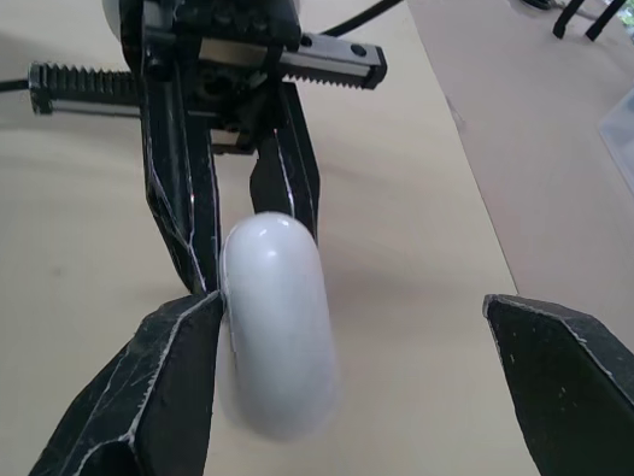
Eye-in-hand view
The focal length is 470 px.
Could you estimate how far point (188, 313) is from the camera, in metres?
0.083
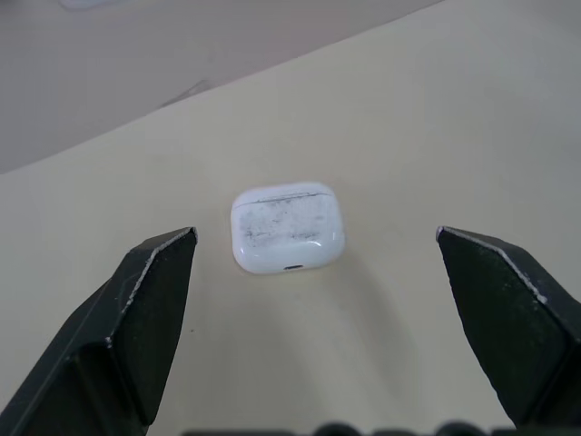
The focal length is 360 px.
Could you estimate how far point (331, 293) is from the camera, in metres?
0.151
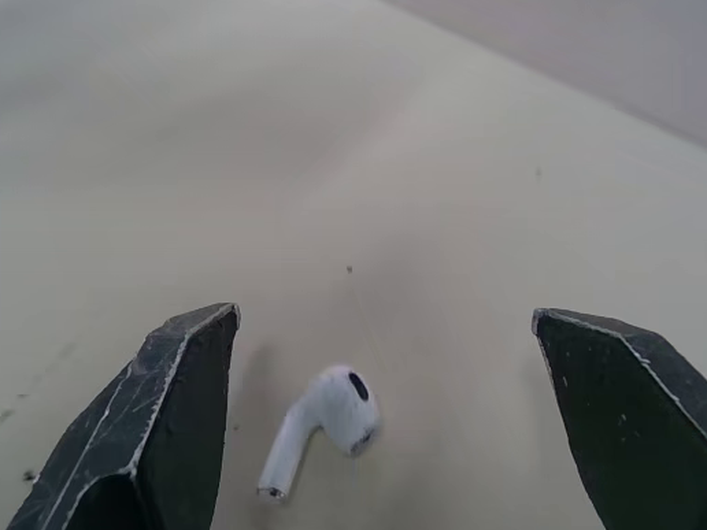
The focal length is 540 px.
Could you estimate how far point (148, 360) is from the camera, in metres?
0.073
